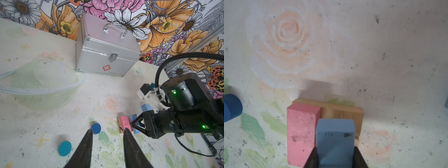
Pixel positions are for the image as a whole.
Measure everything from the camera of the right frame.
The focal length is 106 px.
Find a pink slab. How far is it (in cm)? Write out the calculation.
Location: (301, 132)
Edge pixels: (295, 166), (305, 104)
Size in pixels = sqrt((305 - 295)^2 + (166 - 104)^2) = 63 px
True size: about 6.2 cm
Distance from the camera = focal length * true size / size in pixels = 106 * 6.2 / 63 = 10.4 cm
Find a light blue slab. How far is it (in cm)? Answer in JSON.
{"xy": [335, 136], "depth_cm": 7.6}
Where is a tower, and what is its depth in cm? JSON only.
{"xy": [342, 111], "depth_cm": 10.6}
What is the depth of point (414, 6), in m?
0.089
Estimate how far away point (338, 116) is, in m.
0.107
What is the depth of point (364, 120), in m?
0.120
